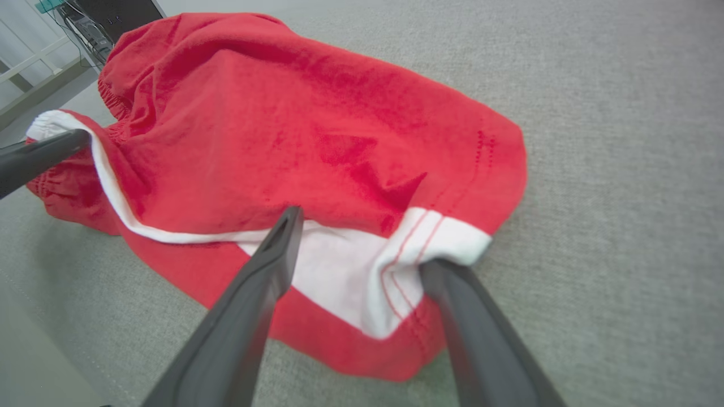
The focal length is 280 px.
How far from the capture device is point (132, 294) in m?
0.15

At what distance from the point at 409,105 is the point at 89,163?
0.679 ft

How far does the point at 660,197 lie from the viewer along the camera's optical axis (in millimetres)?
104

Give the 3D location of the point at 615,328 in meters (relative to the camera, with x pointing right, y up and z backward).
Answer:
(0.084, -0.042, -0.087)

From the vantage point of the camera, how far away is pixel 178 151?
0.530ft

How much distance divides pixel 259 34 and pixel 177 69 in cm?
7.6

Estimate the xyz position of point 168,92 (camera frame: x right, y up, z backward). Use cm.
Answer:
(-13.3, 7.4, -18.9)

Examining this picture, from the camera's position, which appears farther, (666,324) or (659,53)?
(659,53)

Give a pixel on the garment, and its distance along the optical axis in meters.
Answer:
(283,124), 0.139 meters

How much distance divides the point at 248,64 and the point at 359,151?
0.09 meters

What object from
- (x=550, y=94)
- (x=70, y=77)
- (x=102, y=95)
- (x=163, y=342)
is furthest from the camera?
(x=70, y=77)

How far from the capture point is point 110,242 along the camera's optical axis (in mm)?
178

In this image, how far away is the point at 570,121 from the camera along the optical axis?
0.441 ft

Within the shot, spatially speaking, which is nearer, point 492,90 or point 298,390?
point 298,390

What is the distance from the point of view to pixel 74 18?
1.65m

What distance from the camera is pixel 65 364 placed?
13.5 centimetres

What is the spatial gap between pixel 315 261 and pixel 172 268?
0.09 m

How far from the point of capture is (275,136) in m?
0.14
